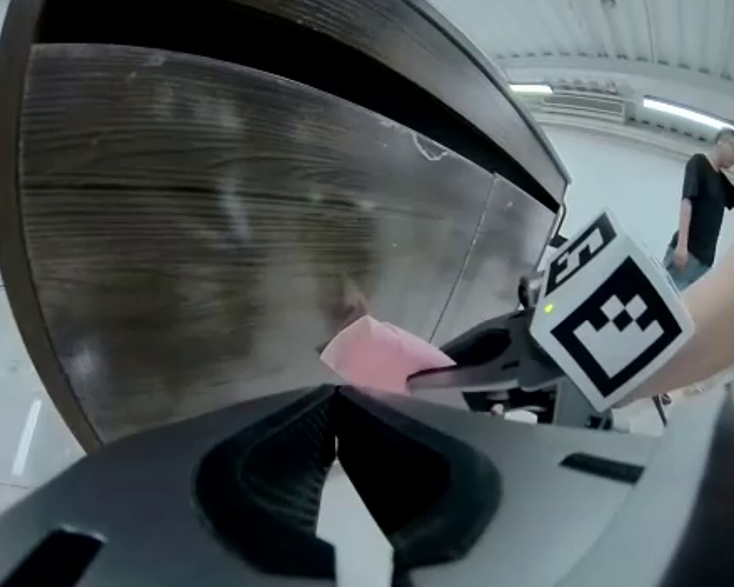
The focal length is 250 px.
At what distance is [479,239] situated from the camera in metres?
0.299

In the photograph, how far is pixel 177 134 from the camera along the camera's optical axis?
0.076m

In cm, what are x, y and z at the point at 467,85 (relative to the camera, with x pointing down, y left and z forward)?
(-16.6, -8.9, 16.3)

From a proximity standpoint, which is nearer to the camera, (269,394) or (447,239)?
(269,394)

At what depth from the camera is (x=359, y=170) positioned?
5.73 inches

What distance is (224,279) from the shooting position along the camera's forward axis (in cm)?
12.4

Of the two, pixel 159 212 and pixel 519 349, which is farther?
pixel 519 349

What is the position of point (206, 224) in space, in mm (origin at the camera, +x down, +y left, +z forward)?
(-33, 78, 104)

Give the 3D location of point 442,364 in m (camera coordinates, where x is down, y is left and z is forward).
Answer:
(0.059, -0.064, 0.209)

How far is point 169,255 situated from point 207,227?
0.024m

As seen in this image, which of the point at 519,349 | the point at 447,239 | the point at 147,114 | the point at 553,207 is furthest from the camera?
the point at 553,207

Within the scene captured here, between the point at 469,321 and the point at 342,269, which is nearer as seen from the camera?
the point at 342,269

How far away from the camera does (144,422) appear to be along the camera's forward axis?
0.429 ft

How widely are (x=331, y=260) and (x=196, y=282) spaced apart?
86 mm

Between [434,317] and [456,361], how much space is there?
10.2 cm

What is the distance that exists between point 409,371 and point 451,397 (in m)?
0.049

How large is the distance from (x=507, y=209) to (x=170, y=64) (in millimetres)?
374

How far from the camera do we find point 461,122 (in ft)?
0.605

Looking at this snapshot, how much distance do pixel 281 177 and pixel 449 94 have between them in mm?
148

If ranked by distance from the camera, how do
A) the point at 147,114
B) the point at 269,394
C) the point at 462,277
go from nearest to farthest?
the point at 147,114 → the point at 269,394 → the point at 462,277

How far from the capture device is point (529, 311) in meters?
0.177

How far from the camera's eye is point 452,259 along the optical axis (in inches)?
10.87

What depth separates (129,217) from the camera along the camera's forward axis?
0.257 ft
